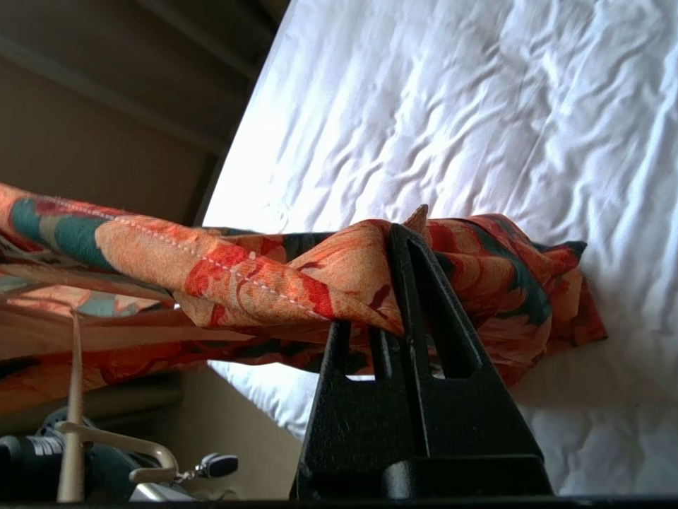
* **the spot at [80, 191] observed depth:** 1500 millimeters
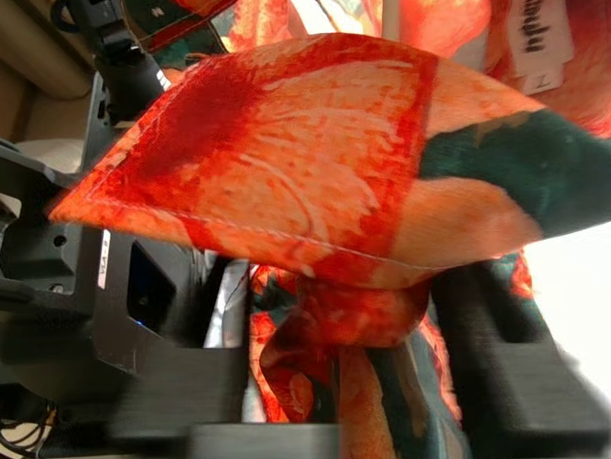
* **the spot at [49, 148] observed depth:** 1458 millimeters
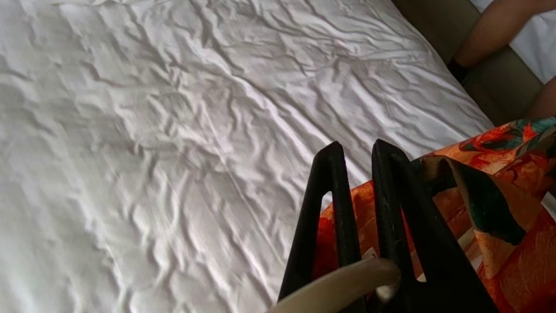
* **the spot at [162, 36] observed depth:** 906 millimeters
